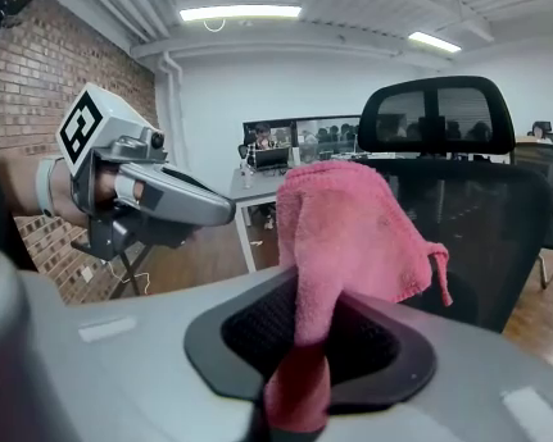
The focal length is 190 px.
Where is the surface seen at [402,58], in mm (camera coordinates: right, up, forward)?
(2119, 2769, 2102)

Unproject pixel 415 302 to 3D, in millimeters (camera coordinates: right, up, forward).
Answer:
(256, -174, 315)

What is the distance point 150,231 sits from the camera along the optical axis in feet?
0.543

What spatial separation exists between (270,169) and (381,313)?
5.969 ft

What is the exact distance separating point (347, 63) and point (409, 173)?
3.504m

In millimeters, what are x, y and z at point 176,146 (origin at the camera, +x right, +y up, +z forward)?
(-1535, 1034, 2667)

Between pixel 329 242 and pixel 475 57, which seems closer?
pixel 329 242

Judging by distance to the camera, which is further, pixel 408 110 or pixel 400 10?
pixel 400 10

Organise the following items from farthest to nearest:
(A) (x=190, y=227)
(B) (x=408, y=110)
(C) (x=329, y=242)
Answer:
(B) (x=408, y=110), (A) (x=190, y=227), (C) (x=329, y=242)

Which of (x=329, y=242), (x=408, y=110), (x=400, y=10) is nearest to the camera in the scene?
(x=329, y=242)

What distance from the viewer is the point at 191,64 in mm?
2270

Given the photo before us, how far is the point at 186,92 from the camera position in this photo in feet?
8.041

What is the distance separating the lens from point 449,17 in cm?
93.4

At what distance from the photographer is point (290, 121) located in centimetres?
293.7

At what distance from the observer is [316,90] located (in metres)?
2.655

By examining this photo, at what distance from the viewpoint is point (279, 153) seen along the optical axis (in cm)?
179.6

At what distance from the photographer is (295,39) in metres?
1.865

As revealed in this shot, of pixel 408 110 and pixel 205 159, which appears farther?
pixel 205 159

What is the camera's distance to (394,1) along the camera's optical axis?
1143mm

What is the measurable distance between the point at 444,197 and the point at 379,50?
11.134 feet

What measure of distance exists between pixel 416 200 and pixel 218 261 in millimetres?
1819

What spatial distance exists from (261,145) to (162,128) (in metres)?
1.797

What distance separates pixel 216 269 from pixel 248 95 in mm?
2478
